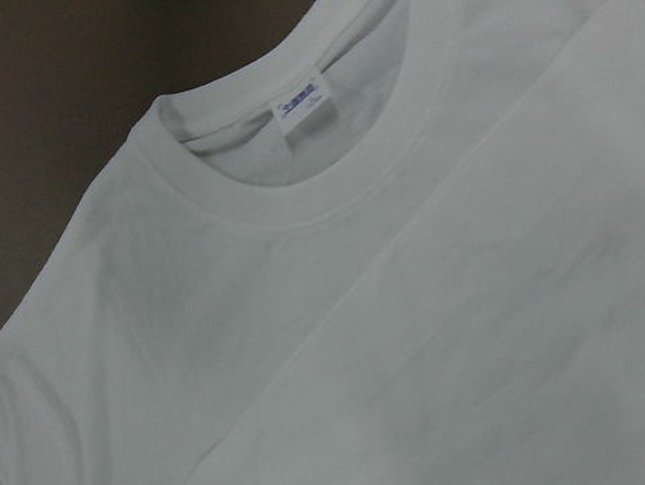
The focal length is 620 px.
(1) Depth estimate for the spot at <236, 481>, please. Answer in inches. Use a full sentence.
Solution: In this image, the depth of the spot at <236, 481> is roughly 12.0 inches.
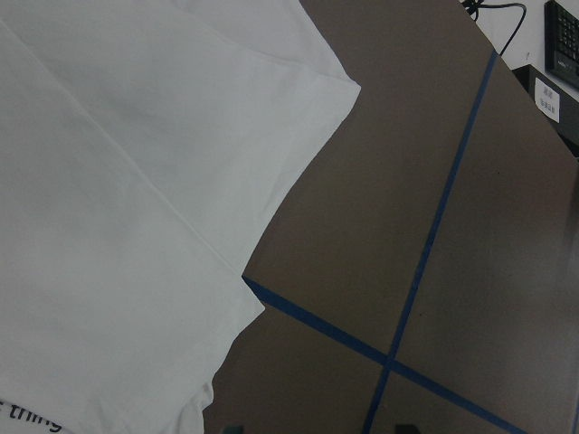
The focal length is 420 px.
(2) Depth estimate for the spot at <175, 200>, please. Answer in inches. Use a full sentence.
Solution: In this image, the depth of the spot at <175, 200> is roughly 11.0 inches.
